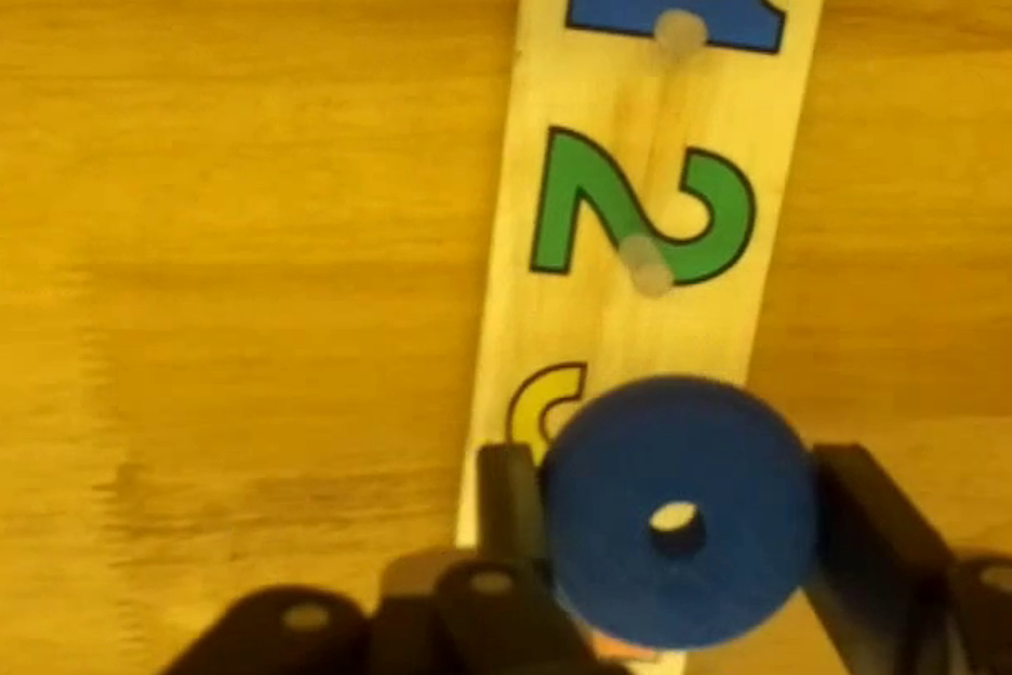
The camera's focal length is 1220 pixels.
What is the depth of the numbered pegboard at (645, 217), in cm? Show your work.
True span ≈ 5.7 cm
Edge pixels: (494, 198), (778, 234)
Apparent span = sqrt((778 - 494)^2 + (234 - 198)^2) = 286 px
Depth = focal length * true span / apparent span = 1220 * 5.7 / 286 = 24.3 cm
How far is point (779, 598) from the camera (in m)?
0.162
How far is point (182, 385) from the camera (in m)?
0.256
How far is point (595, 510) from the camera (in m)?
0.161
